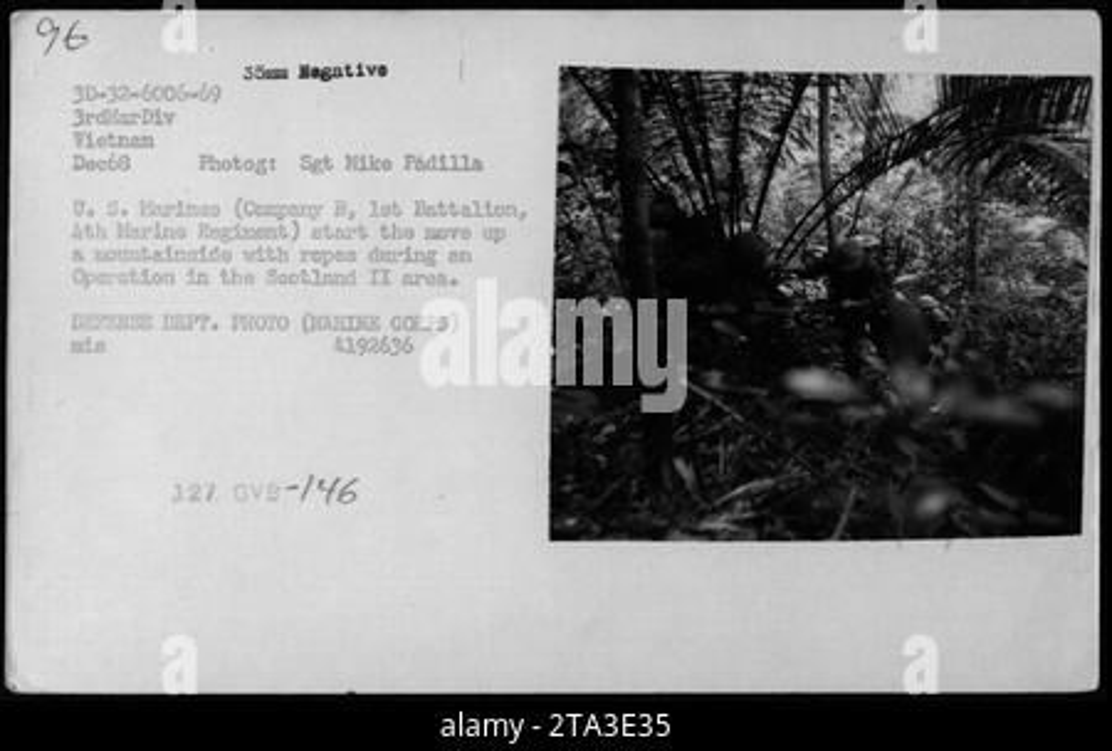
### Before I do anything, I need to know how wide the black and white photograph at (829, 305) is.
[A] 0.098 meters [B] 0.053 meters
A

### How far from the camera would you say the black and white photograph at (829, 305) is?
[A] 0.721 meters [B] 0.350 meters [C] 0.170 meters [D] 1.485 meters
B

